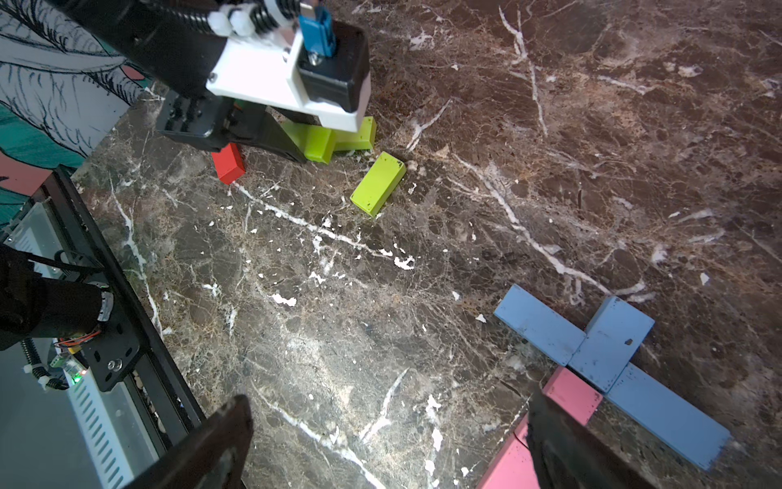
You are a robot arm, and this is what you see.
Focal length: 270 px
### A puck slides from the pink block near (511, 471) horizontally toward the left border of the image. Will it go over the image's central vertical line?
yes

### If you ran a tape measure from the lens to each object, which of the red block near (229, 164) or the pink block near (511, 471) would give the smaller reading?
the pink block

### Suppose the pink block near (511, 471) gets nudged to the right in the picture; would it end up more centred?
no

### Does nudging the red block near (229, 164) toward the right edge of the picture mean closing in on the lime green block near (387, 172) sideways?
yes

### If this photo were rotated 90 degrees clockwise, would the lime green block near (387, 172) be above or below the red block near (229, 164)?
below

